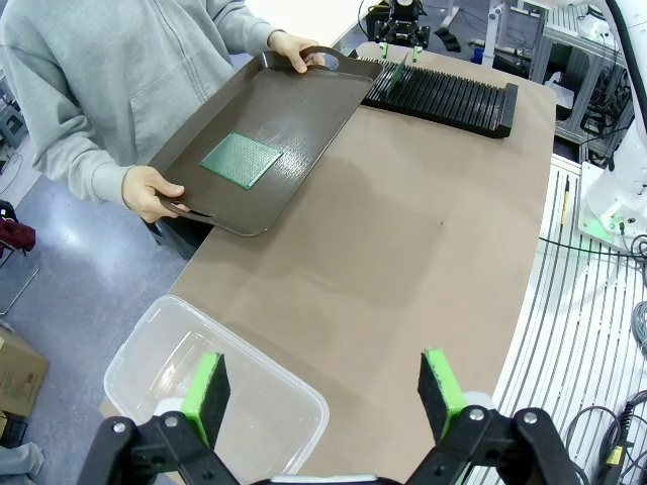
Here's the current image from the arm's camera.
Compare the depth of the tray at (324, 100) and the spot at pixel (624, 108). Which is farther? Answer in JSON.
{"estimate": "spot at pixel (624, 108)"}
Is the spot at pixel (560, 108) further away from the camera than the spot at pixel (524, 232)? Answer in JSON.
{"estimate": true}
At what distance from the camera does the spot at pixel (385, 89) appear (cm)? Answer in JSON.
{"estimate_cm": 82.4}
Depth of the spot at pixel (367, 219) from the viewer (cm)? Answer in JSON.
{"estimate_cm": 66.9}
